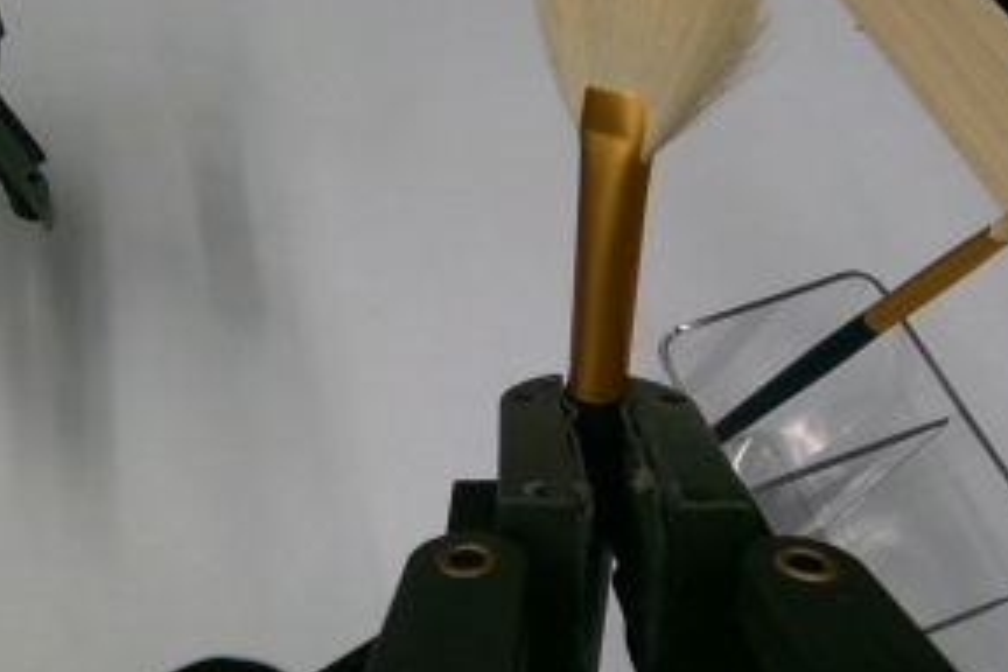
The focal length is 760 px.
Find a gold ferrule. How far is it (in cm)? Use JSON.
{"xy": [614, 169], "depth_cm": 8.4}
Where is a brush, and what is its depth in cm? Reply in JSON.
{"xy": [992, 239], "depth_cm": 16.4}
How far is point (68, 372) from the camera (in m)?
0.310
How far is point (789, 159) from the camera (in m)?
0.343
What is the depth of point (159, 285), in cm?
32.7
